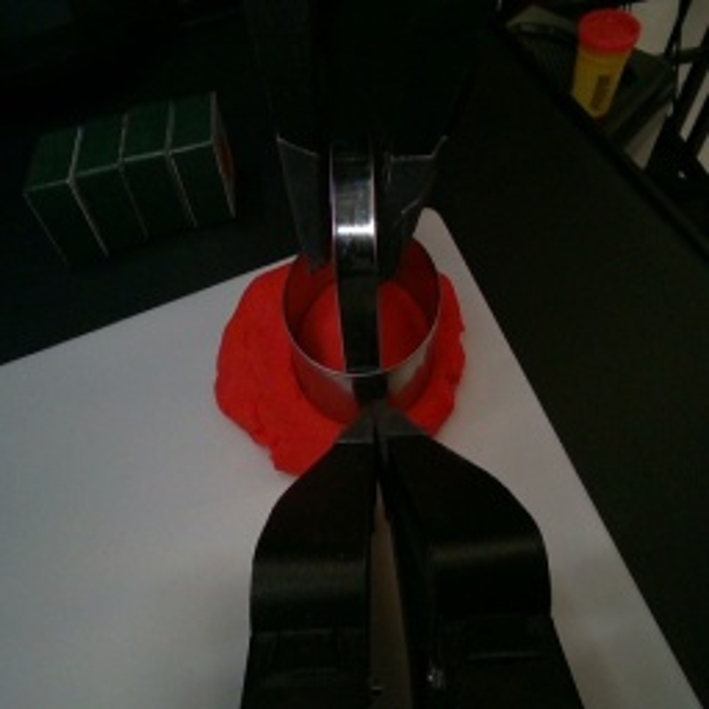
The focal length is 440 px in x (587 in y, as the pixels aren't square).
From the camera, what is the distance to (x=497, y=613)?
7.1cm

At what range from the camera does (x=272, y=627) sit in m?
0.07

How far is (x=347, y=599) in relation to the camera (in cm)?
7.0

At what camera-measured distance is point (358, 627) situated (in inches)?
2.78
